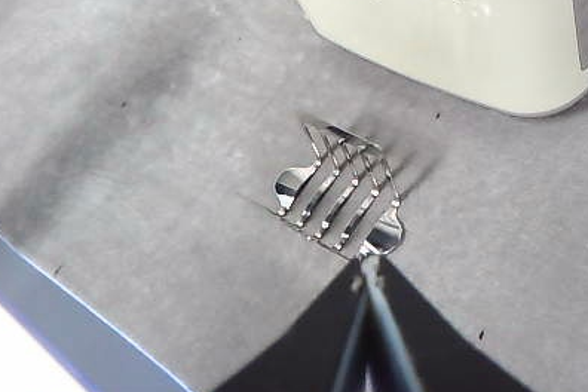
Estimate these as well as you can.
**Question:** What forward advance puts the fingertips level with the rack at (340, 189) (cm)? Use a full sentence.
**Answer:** The fingertips would draw even with the rack at (340, 189) after a forward move of 34.5 centimetres.

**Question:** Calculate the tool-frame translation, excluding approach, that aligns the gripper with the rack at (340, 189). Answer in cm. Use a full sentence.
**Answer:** The in-plane displacement from the gripper axis to the rack at (340, 189) amounts to 2.2 centimetres left and 13.8 centimetres down.

